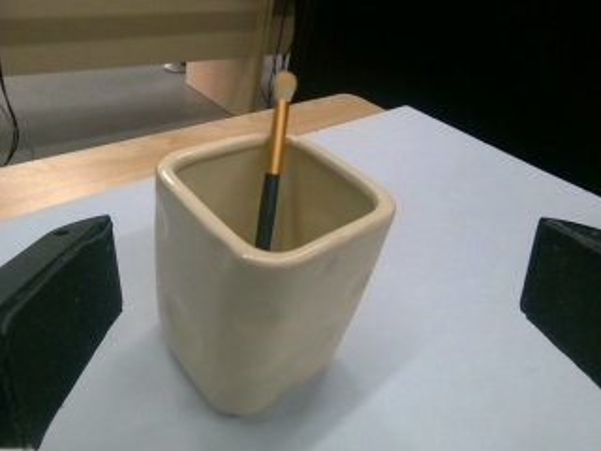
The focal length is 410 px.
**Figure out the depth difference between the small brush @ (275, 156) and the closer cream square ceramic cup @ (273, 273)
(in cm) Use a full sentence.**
Taking the cream square ceramic cup @ (273, 273) as the reference, the small brush @ (275, 156) is farther away by 6.3cm.

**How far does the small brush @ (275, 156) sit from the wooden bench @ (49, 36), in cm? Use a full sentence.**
The small brush @ (275, 156) lies at a distance from the wooden bench @ (49, 36) of about 139.6cm.

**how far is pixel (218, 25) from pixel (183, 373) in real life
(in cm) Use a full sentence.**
Between pixel (183, 373) and pixel (218, 25), the distance is 166.1cm.

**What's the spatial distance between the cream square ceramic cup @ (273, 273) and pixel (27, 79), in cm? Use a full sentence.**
Going straight from the cream square ceramic cup @ (273, 273) to pixel (27, 79) covers 234.6cm.

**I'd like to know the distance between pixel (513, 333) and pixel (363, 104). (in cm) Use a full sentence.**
Pixel (363, 104) lies at a distance from pixel (513, 333) of about 42.7cm.

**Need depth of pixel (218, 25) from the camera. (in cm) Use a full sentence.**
The distance between the lens and pixel (218, 25) is 159.9cm.

